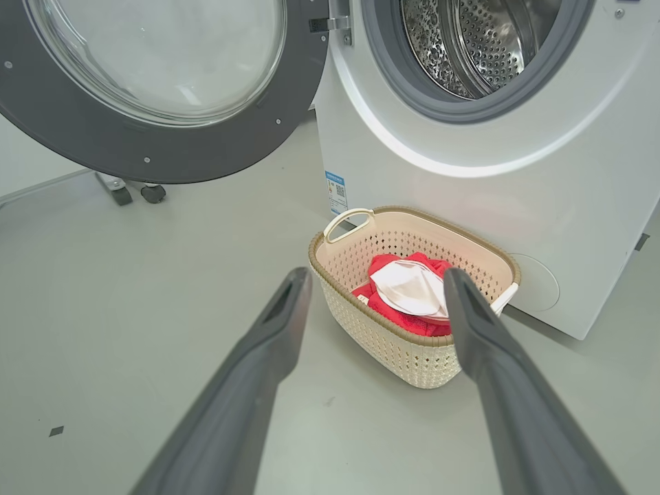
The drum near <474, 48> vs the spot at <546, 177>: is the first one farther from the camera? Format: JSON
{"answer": true}
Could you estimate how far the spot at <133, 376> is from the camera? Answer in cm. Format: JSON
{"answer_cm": 53.2}
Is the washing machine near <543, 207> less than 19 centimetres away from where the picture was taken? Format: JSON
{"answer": false}
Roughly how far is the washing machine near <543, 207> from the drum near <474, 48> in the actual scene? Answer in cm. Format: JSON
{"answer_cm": 46.9}
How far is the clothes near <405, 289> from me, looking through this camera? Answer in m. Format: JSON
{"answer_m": 0.462}
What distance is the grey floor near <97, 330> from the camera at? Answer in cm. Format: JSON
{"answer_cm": 61.5}
